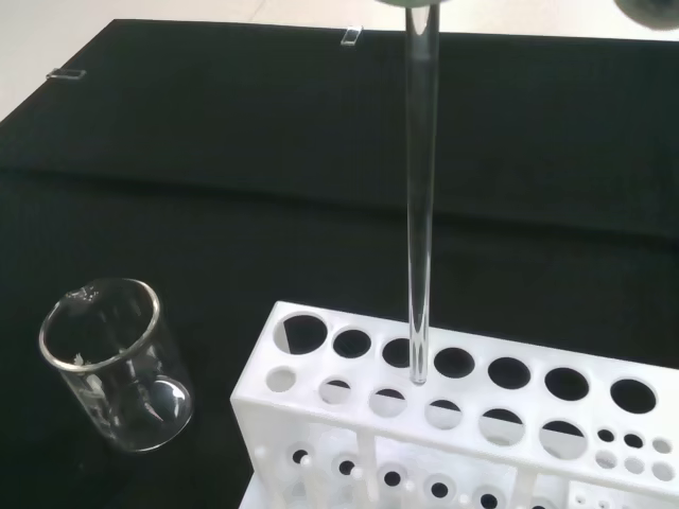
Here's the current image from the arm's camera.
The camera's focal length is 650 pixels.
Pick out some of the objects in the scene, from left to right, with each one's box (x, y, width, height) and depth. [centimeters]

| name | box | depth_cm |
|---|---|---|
| clear glass beaker | [39, 279, 154, 173] | 42.4 |
| white test tube rack | [231, 302, 448, 207] | 33.3 |
| clear plastic clip | [341, 27, 22, 20] | 82.2 |

